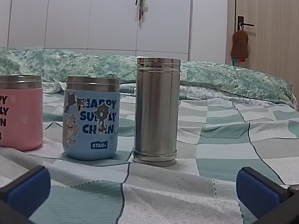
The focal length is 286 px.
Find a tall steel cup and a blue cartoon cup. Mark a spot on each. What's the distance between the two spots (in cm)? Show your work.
Tall steel cup: pixel (156, 111), depth: about 38.2 cm
Blue cartoon cup: pixel (91, 118), depth: about 37.4 cm
Gap across the image: about 8.6 cm
Depth gap = 38.2 - 37.4 = 0.8 cm
Total distance = sqrt(gap across the image^2 + depth gap^2) = sqrt(8.6^2 + 0.8^2) = 8.6 cm
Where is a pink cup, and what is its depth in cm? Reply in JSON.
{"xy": [17, 112], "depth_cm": 38.8}
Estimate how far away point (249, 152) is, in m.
0.438
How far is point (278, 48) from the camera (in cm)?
216.9
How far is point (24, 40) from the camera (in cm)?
249.5
